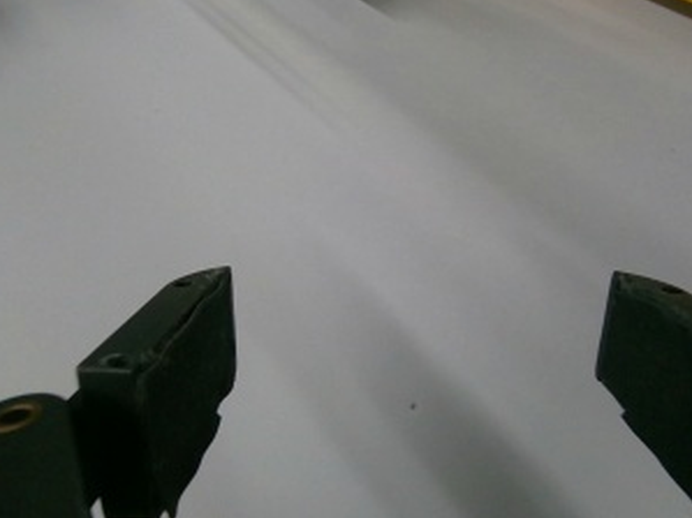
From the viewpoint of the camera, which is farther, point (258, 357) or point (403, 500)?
point (258, 357)

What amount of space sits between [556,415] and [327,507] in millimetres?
74

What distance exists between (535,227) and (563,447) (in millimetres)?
74

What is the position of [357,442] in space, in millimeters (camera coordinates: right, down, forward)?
(4, 58, 159)

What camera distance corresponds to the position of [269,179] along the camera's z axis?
21.6 cm

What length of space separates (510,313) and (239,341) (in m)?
0.096

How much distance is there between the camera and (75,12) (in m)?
0.312

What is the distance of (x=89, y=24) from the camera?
30.3 cm

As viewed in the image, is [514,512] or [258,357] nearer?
[514,512]

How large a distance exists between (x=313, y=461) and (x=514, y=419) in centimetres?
6.4

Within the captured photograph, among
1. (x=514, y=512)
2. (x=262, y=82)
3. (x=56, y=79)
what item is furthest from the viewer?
(x=56, y=79)

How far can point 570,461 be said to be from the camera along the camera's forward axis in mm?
142

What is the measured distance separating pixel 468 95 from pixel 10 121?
243mm

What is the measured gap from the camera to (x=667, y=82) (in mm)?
191

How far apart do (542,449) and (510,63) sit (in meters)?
0.156

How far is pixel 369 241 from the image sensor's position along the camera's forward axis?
19.0 centimetres

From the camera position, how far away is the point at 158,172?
0.233 meters

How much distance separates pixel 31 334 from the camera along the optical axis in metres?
0.209

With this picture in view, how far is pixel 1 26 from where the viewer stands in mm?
325

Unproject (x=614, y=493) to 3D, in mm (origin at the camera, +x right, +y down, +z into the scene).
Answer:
(74, 65, 136)

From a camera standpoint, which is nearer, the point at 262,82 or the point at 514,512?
the point at 514,512

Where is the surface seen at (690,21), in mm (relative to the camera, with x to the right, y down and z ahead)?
(143, -99, 201)

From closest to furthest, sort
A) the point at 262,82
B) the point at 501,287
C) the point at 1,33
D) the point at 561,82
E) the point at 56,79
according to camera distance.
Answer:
the point at 501,287, the point at 561,82, the point at 262,82, the point at 56,79, the point at 1,33
